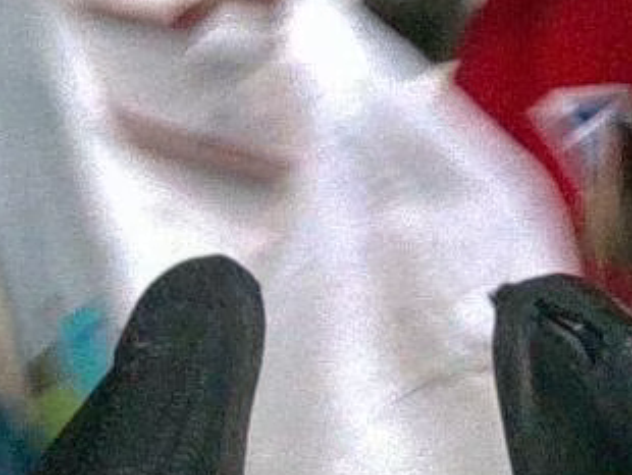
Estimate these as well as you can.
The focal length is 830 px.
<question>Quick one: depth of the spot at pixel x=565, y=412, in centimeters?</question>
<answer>~8 cm</answer>
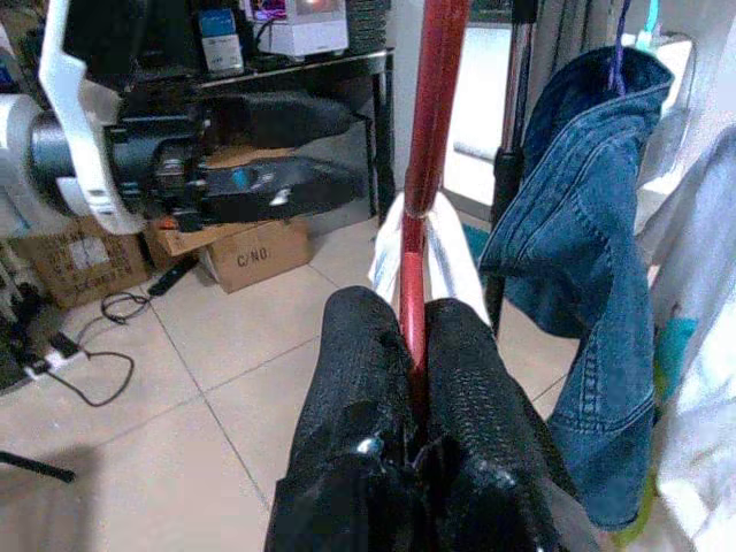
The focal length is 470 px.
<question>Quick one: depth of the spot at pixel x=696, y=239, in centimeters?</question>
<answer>~43 cm</answer>
